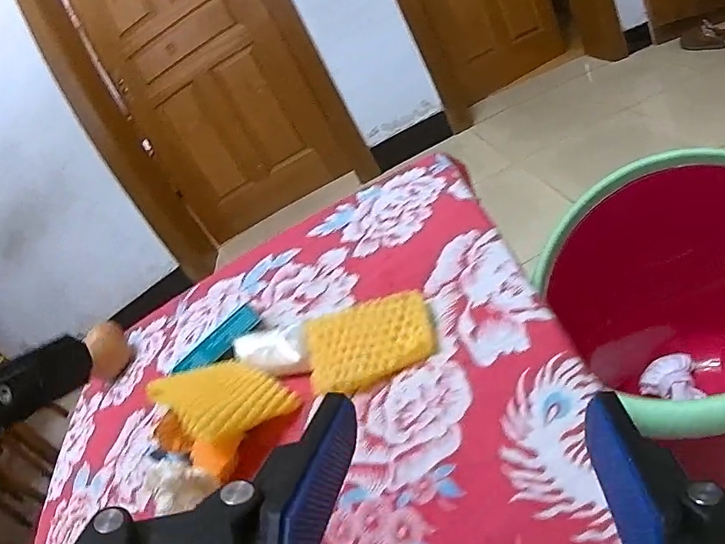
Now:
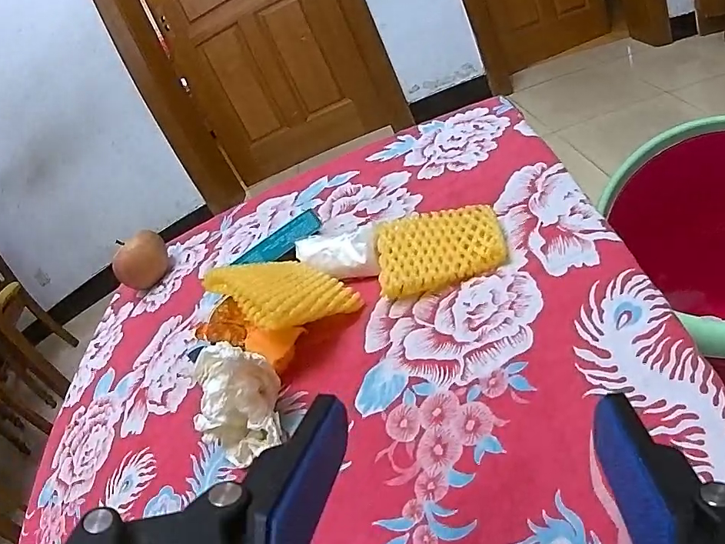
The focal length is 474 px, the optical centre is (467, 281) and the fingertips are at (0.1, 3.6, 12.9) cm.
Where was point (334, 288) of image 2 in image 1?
[270, 391]
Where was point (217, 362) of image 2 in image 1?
[162, 481]
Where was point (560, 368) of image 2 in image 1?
[488, 470]
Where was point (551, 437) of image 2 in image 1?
out of view
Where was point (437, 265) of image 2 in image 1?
[366, 361]
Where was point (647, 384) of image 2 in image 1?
[575, 485]
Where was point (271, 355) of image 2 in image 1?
[215, 464]
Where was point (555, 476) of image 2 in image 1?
out of view
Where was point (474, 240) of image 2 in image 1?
[401, 332]
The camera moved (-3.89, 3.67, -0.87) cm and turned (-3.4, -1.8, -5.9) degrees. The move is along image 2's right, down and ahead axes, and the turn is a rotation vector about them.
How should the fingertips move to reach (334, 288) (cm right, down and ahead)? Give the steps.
Match in image 1: (270, 391)
Lens distortion: too large to triangulate
Estimated depth ≈ 30.3 cm
Right of the camera ≈ -8.8 cm
Down from the camera ≈ 0.5 cm
From the fingertips = (right, down, depth) − fingertips = (-8.8, 0.5, 30.3) − (0.1, 3.6, 12.9) = (-8.9, -3.1, 17.4) cm
If I closed now, would that point be between the fingertips? no
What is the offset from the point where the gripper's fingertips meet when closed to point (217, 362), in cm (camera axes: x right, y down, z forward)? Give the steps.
Match in image 1: (162, 481)
Lens distortion: too large to triangulate
Estimated depth ≈ 23.2 cm
Right of the camera ≈ -13.8 cm
Down from the camera ≈ 4.5 cm
From the fingertips = (right, down, depth) − fingertips = (-13.8, 4.5, 23.2) − (0.1, 3.6, 12.9) = (-13.9, 0.9, 10.3) cm
If I closed now, would that point be between the fingertips? no
